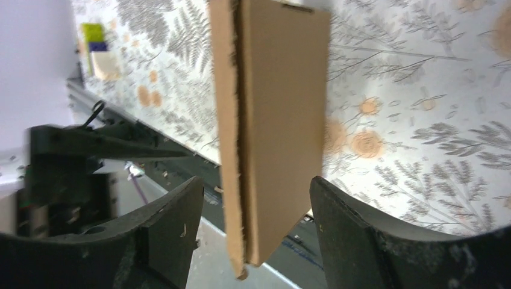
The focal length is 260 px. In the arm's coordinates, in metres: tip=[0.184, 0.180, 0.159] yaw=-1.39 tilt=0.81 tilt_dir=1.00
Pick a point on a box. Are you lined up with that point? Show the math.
Box: pixel (270, 34)
Where the gripper would land, going straight down: (350, 122)
Offset right in the picture ~ -0.025 m
Offset up in the picture ~ 0.079 m
Picture right, in the arm's axes = (cos(yaw), sin(yaw)) = (cos(-1.39), sin(-1.39)) = (0.180, -0.984)
Picture up, in the arm's axes = (-sin(yaw), cos(yaw)) = (0.984, 0.180)
Move = offset right * picture right + offset up * picture up = -0.025 * (0.180, -0.984) + 0.079 * (0.984, 0.180) = (0.073, 0.039) m
New position = tip + move = (0.184, 0.180) + (0.073, 0.039) = (0.257, 0.219) m
Distance to move = sqrt(0.073**2 + 0.039**2) = 0.083 m
Lined up (within 0.02 m)? 0.083 >= 0.02, so no
